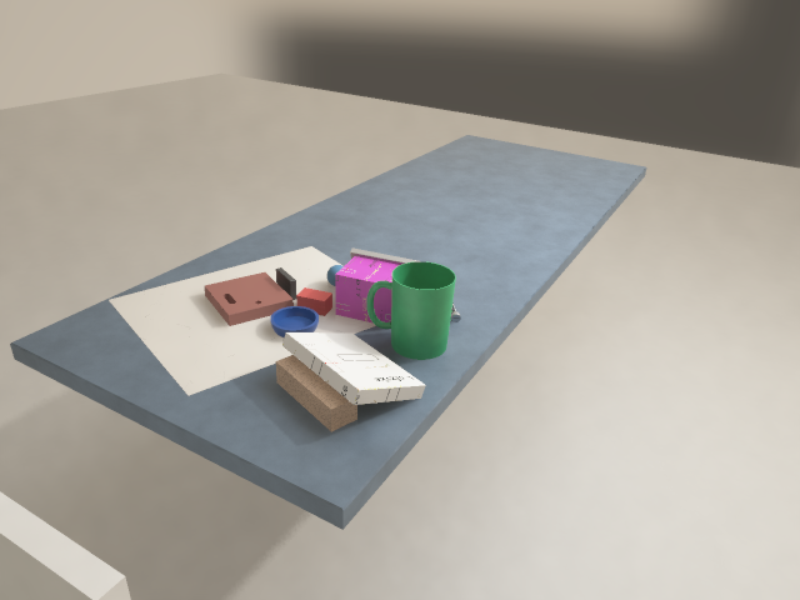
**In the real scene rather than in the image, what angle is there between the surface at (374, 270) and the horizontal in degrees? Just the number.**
0

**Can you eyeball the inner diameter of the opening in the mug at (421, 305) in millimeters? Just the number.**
85

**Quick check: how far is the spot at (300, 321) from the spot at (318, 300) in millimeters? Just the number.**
43

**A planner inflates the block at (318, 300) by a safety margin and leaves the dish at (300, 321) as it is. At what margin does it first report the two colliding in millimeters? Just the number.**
13

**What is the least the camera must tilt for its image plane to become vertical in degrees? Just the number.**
28

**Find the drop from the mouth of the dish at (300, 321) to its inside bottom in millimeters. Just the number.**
14

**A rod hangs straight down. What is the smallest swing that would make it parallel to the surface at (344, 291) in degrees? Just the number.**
0

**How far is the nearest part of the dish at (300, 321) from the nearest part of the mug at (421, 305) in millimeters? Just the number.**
80

